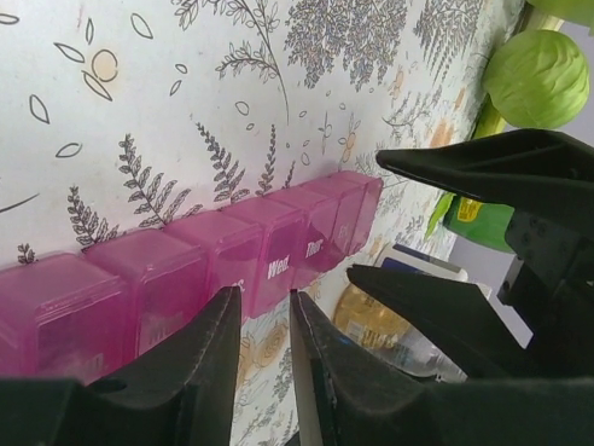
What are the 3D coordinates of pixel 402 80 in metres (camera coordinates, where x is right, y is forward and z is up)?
(0.063, 0.292, 0.085)

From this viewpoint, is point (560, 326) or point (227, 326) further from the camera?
point (560, 326)

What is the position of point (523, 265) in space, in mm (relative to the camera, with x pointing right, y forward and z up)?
(116, 249, -22)

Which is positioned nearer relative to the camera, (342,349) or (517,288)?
(342,349)

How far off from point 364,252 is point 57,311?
274 mm

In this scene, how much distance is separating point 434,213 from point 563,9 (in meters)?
0.227

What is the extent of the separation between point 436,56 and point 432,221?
0.239m

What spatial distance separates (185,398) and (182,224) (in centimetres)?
8.9

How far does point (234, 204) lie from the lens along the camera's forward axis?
17.7 centimetres

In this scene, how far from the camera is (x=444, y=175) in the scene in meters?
0.208

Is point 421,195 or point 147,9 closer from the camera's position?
point 147,9

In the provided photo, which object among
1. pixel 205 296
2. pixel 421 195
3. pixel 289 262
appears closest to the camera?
pixel 205 296

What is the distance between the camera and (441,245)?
672 millimetres

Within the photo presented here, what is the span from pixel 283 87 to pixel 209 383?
5.07 inches

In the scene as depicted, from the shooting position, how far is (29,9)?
0.296 feet

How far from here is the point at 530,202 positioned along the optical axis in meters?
0.191

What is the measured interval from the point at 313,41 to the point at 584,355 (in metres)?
0.166

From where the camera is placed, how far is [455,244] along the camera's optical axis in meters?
0.827

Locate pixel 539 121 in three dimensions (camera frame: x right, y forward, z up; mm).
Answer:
(231, 468, 96)

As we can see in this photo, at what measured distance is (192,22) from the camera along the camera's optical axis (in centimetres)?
12.8

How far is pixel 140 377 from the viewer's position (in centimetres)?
7.6

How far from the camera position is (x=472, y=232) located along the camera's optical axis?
59.5cm

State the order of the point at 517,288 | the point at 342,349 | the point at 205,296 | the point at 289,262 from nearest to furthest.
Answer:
the point at 342,349, the point at 205,296, the point at 289,262, the point at 517,288
